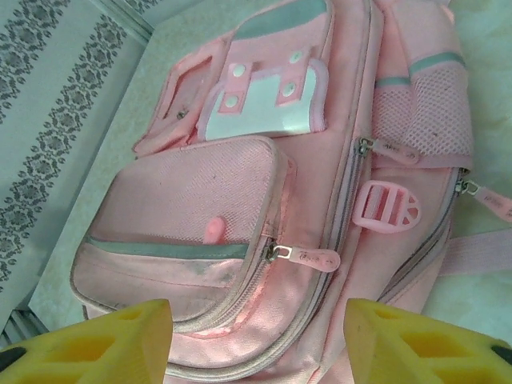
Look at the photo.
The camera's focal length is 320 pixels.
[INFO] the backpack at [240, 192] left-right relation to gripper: Left.
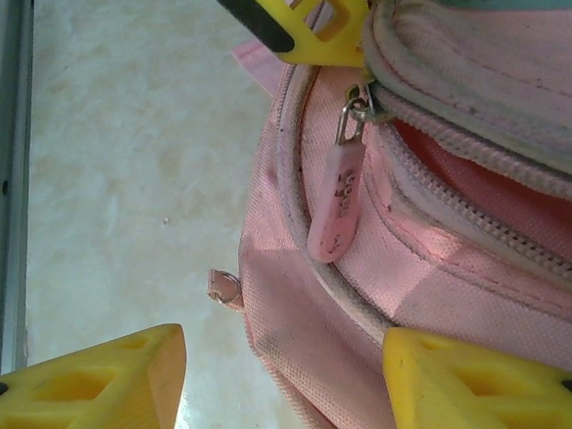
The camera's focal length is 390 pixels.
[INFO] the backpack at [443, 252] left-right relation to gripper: Right.
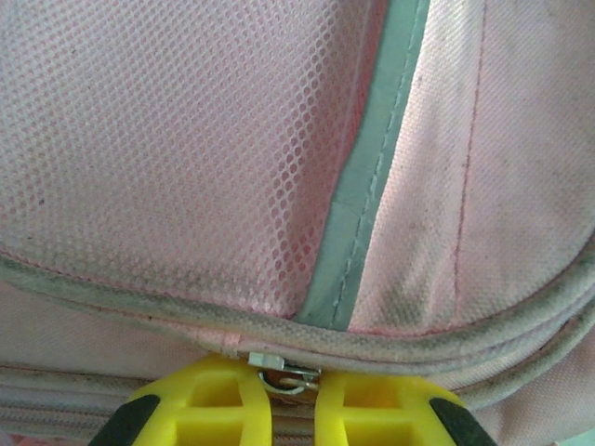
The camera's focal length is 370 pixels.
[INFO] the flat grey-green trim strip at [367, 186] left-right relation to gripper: Right.
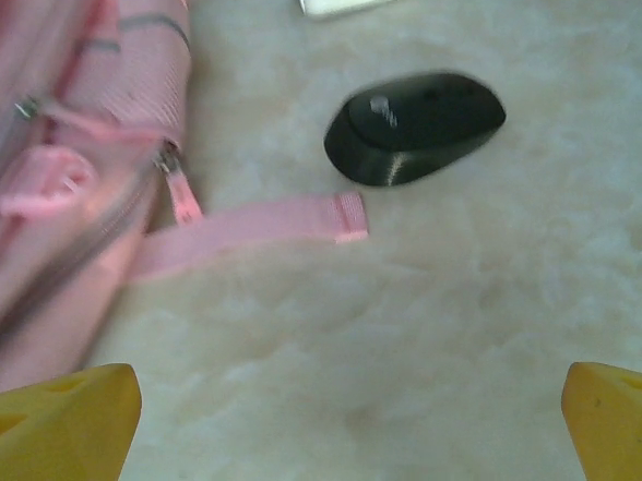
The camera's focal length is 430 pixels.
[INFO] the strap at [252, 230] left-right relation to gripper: Left.
